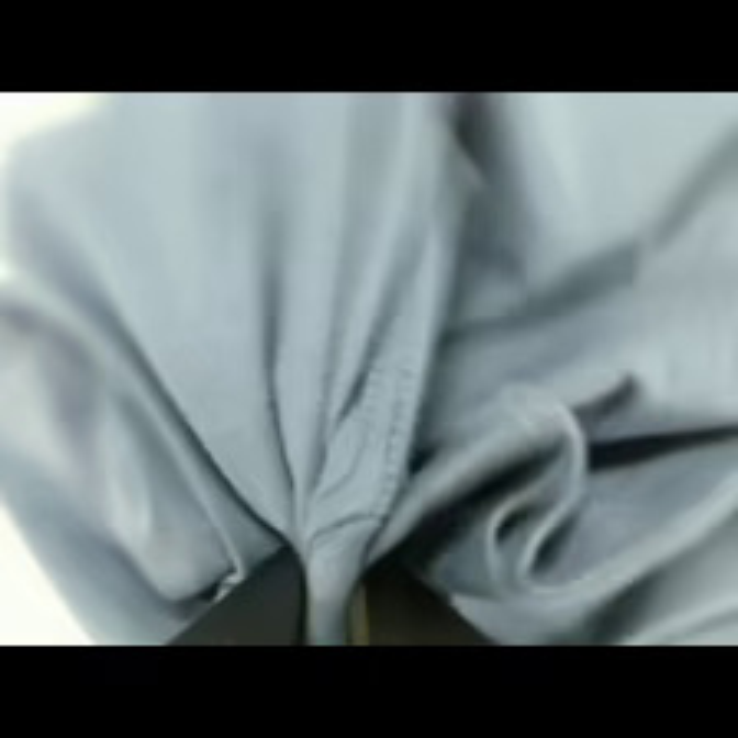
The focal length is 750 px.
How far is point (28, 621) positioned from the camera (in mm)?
293

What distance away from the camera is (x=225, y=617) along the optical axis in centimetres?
14.1

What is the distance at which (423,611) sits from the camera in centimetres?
14.5
